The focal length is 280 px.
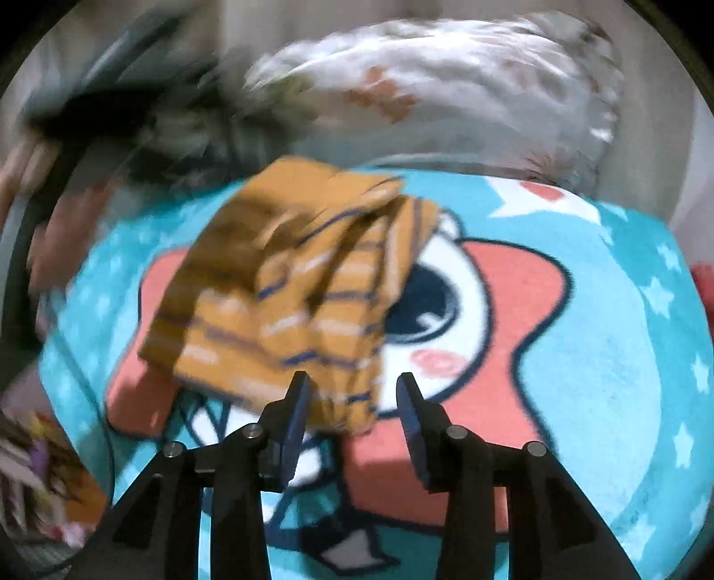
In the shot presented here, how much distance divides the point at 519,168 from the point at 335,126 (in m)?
0.251

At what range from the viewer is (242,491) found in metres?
0.053

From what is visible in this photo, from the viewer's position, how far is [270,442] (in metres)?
0.074

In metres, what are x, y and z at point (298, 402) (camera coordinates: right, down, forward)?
(-0.021, 0.036, 0.098)

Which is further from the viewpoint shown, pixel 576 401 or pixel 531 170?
pixel 531 170

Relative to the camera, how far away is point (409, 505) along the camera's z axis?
5.18 inches

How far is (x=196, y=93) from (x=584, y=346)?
557 millimetres

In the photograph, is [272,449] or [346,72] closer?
[272,449]

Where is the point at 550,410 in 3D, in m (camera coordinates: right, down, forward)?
(0.134, 0.072, 0.143)

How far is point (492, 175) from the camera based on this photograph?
0.304m

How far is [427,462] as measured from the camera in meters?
0.068

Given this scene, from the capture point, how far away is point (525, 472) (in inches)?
2.23

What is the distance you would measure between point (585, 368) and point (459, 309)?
0.380 ft

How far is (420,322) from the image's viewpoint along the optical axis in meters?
0.204

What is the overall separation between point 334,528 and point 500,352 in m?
0.163

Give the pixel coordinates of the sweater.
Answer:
(286, 286)

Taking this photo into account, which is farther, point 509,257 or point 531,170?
point 531,170

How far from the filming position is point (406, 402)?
0.334 ft
